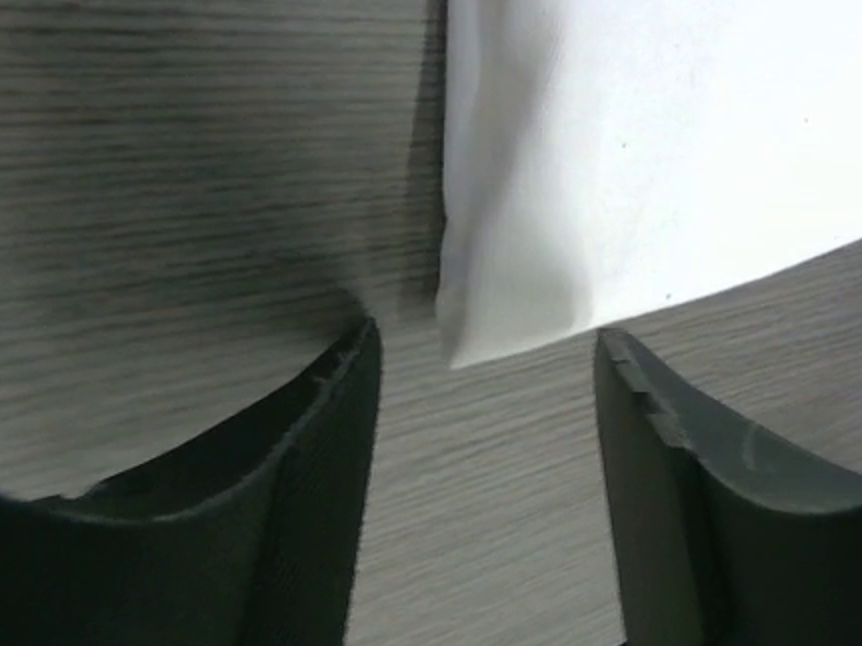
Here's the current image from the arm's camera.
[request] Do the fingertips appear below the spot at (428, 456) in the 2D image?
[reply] No.
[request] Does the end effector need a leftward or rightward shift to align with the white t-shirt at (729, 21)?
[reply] In the photo, the white t-shirt is found to the right of the gripper.
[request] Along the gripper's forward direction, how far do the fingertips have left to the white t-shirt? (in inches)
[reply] Depth-wise, along the approach, the white t-shirt lies in front of the fingers by 1.8in.
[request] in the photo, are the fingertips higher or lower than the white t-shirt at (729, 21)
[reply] The fingertips are lower in the photo.
